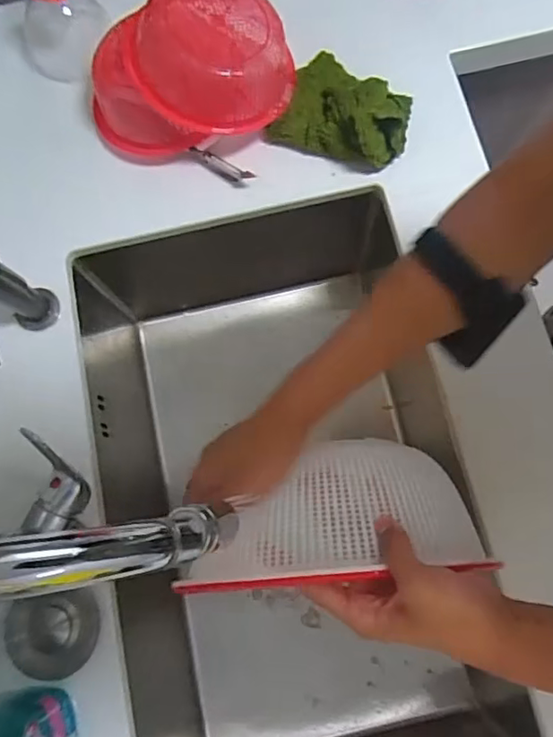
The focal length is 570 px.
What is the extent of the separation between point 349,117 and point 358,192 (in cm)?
7.9

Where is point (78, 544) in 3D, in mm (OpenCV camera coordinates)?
(-81, 71, 234)

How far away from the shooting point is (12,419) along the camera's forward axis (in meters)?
0.580

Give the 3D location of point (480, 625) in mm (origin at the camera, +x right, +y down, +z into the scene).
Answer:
(118, 148, 326)

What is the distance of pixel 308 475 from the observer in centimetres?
41.1

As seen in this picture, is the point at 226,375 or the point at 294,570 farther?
the point at 226,375

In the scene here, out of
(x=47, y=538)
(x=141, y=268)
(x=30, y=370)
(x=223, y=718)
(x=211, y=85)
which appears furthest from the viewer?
(x=141, y=268)

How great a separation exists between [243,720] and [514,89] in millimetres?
886

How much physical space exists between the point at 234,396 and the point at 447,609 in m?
0.609

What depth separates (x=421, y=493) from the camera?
0.419m

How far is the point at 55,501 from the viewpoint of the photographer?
0.480 meters

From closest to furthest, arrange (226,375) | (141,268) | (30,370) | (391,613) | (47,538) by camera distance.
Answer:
1. (47,538)
2. (391,613)
3. (30,370)
4. (141,268)
5. (226,375)

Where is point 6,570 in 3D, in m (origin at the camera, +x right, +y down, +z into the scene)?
(-0.102, 0.077, 0.219)

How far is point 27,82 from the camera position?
26.41 inches

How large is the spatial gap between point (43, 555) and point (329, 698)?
1.912 feet

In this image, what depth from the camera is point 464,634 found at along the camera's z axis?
325 millimetres

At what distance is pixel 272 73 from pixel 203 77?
0.253 feet

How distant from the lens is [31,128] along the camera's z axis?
701mm

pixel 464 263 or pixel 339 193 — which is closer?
pixel 464 263

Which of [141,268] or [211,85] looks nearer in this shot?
[211,85]

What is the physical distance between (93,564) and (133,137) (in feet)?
1.661

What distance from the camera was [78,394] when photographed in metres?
0.600

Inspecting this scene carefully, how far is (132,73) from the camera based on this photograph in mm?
567
